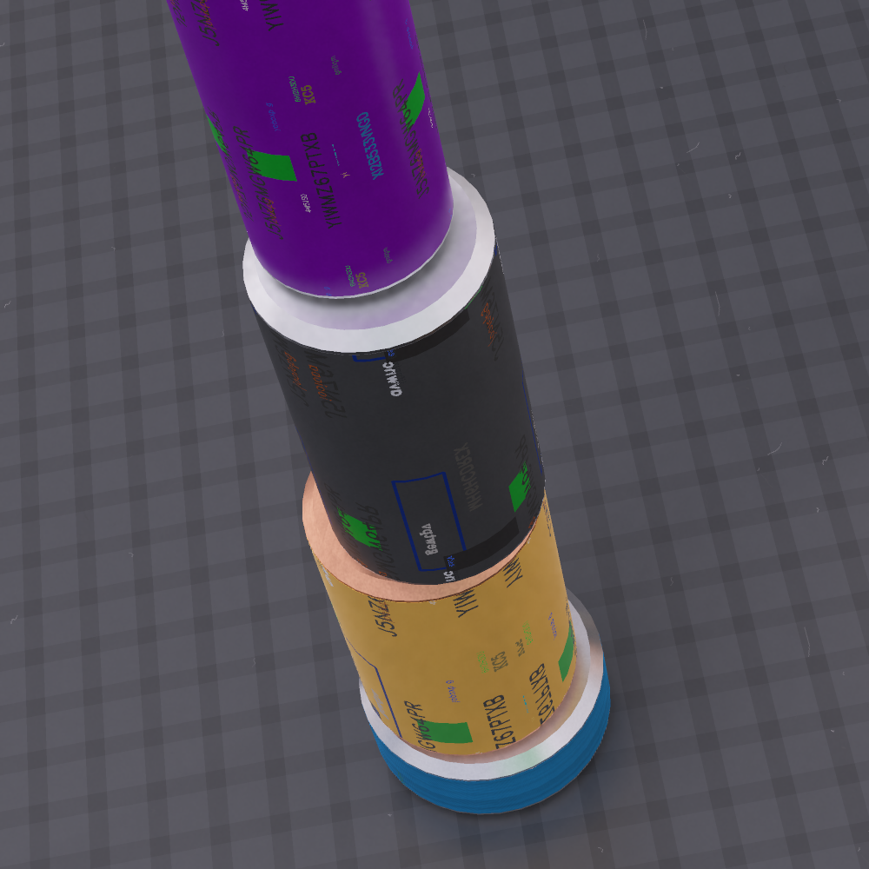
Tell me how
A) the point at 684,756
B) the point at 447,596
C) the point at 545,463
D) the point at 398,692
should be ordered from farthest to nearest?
1. the point at 545,463
2. the point at 684,756
3. the point at 398,692
4. the point at 447,596

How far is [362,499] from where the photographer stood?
0.613 meters

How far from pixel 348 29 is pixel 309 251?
71 mm

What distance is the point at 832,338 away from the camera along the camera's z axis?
856 millimetres

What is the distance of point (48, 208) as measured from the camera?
95.9cm

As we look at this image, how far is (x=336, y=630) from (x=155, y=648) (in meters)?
0.068

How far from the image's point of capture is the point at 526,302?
34.99 inches

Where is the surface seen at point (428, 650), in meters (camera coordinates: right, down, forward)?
(-0.002, 0.066, 0.676)

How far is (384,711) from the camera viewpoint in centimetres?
73.2

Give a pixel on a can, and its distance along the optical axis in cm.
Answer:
(414, 407), 57.3 cm

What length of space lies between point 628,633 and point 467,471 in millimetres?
211

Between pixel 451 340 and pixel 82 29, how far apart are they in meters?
0.515

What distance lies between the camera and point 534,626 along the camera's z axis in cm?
69.2

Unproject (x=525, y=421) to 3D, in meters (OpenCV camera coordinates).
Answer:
(0.025, -0.004, 0.620)

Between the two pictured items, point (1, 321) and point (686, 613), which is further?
point (1, 321)

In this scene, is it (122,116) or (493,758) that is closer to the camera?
(493,758)

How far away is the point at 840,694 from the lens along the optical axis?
76.9 cm

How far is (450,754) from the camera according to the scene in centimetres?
73.5
